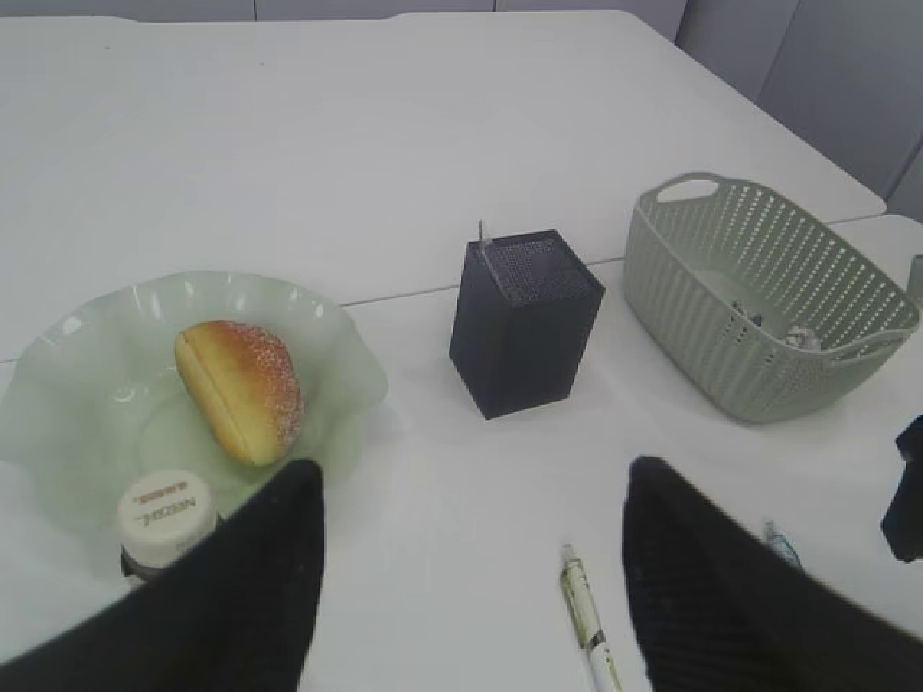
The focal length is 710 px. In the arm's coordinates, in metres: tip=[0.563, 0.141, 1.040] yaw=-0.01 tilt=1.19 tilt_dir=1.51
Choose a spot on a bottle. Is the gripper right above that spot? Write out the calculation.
Bottle: at (168, 512)
Spot straight below the gripper: below the image
Error right in the image: about -0.088 m
Error up in the image: about 0.069 m
Image right, in the arm's axes = (cos(yaw), sin(yaw)) = (cos(-0.01), sin(-0.01)) = (1.000, -0.010)
Image up, in the arm's axes = (-sin(yaw), cos(yaw)) = (0.010, 1.000)
Move = error right * image right + error up * image up = -0.088 * (1.000, -0.010) + 0.069 * (0.010, 1.000) = (-0.087, 0.070) m
New position = tip + move = (0.563, 0.141) + (-0.087, 0.070) = (0.476, 0.211) m
Length of the move = sqrt((-0.087)^2 + 0.070^2) = 0.112 m
Lined up (within 0.02 m)? 0.112 >= 0.02, so no
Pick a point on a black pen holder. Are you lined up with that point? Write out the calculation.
Black pen holder: at (530, 299)
Spot straight below the gripper: below the image
Error right in the image: about 0.064 m
Error up in the image: about 0.270 m
Image right, in the arm's axes = (cos(yaw), sin(yaw)) = (cos(-0.01), sin(-0.01)) = (1.000, -0.010)
Image up, in the arm's axes = (-sin(yaw), cos(yaw)) = (0.010, 1.000)
Move = error right * image right + error up * image up = 0.064 * (1.000, -0.010) + 0.270 * (0.010, 1.000) = (0.067, 0.269) m
New position = tip + move = (0.563, 0.141) + (0.067, 0.269) = (0.630, 0.410) m
Length of the move = sqrt(0.067^2 + 0.269^2) = 0.277 m
Lined up (within 0.02 m)? 0.277 >= 0.02, so no
